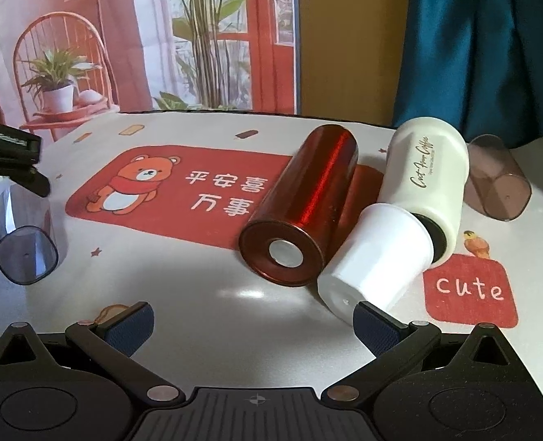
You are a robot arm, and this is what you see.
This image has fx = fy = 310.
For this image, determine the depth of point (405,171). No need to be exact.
Around 22 cm.
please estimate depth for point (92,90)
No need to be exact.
That's 70 cm.
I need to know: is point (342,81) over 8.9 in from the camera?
Yes
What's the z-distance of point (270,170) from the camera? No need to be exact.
Somewhere near 35 cm.
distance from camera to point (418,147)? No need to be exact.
It's 23 cm away.
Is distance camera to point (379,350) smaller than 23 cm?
Yes
